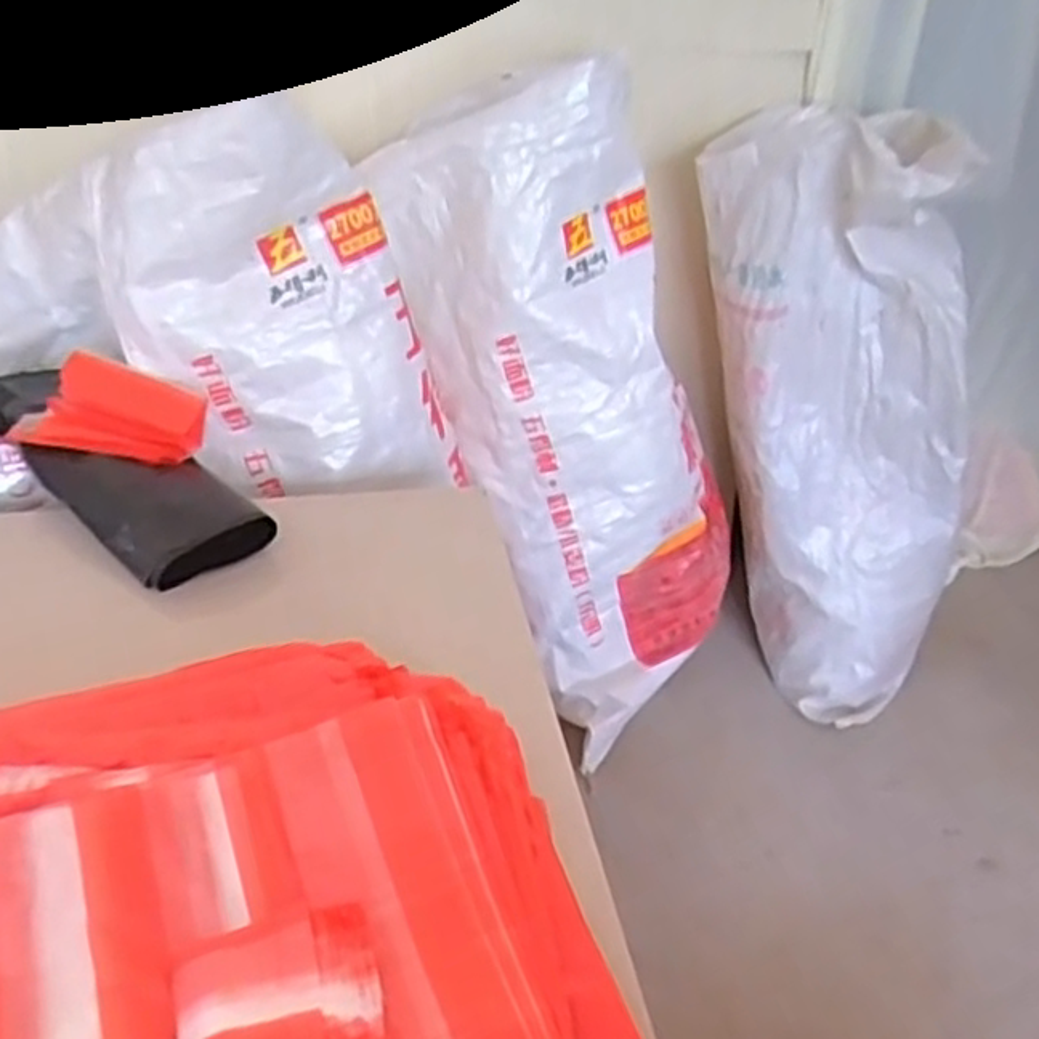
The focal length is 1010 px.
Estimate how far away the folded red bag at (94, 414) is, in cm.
82.8
